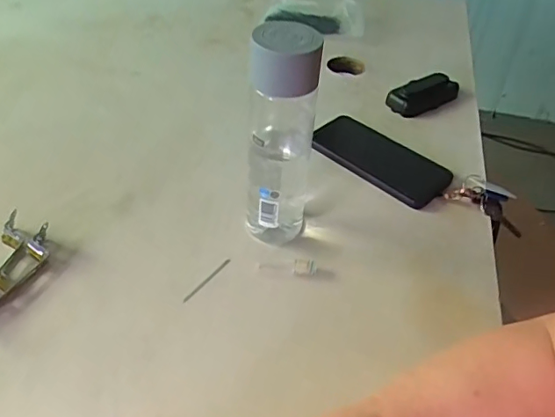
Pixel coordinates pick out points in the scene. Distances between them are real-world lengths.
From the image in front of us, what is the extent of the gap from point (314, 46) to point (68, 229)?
301 millimetres

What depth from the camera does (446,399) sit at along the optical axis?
31.8 centimetres

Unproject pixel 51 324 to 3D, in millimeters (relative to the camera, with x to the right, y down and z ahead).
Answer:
(-187, 96, 418)

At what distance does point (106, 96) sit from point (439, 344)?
52.8 centimetres

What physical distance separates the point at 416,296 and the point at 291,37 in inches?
10.06

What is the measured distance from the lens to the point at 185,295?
446 mm

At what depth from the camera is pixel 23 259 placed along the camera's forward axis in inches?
18.16

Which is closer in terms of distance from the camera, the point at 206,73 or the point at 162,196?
the point at 162,196

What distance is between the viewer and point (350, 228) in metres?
0.524

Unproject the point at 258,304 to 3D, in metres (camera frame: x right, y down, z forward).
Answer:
(-0.017, 0.085, 0.446)

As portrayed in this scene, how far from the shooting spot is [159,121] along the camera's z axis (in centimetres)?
68.3

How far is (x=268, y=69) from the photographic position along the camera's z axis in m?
0.369

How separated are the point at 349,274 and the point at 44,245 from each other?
0.954ft

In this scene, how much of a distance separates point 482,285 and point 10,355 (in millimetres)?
415

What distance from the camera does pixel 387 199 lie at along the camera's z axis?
0.558 m

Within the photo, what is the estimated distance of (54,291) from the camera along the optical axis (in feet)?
1.452

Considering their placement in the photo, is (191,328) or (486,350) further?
(191,328)

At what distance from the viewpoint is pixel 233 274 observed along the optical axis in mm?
466

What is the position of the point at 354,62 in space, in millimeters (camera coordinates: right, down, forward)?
(122, -231, 803)

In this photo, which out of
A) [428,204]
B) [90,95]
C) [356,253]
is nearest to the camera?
[356,253]

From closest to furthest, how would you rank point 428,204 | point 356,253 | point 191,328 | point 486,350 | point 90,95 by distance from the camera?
point 486,350
point 191,328
point 356,253
point 428,204
point 90,95

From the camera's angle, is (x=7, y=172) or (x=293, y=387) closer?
(x=293, y=387)

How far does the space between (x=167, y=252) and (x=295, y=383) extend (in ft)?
0.565
